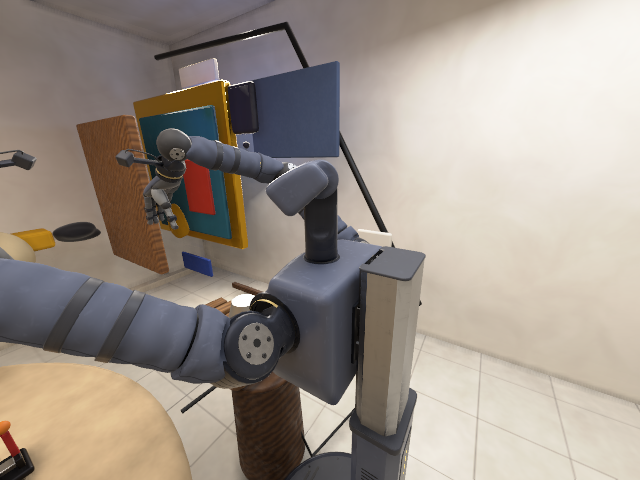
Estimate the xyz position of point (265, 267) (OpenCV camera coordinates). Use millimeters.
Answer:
(-643, 325, 3046)

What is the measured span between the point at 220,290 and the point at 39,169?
1.881 metres

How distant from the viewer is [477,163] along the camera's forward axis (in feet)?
5.428

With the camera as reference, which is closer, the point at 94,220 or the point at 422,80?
the point at 422,80

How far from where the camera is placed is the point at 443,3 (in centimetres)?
152.6

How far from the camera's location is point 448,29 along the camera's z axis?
60.91 inches

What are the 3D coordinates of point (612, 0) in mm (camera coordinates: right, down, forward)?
(1362, -1115, 1202)

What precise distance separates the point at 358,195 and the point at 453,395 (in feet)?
5.078

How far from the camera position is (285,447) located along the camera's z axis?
45.84 inches

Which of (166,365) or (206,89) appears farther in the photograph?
(206,89)

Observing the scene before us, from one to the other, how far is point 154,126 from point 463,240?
271.4cm

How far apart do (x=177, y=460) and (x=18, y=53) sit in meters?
3.134

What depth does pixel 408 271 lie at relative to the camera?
1.417 ft

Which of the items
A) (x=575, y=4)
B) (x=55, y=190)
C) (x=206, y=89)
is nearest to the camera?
(x=575, y=4)

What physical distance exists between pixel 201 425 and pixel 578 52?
2835mm

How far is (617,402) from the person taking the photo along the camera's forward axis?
1574 millimetres

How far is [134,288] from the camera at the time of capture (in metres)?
2.910

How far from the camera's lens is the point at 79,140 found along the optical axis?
2.378 metres

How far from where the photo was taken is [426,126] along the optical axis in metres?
1.750

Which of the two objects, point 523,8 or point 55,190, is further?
point 55,190

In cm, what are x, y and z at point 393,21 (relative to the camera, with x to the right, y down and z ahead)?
(48.0, -142.7, 168.5)

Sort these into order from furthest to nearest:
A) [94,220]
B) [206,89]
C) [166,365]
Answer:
[94,220] → [206,89] → [166,365]

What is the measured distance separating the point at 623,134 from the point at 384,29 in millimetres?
1466
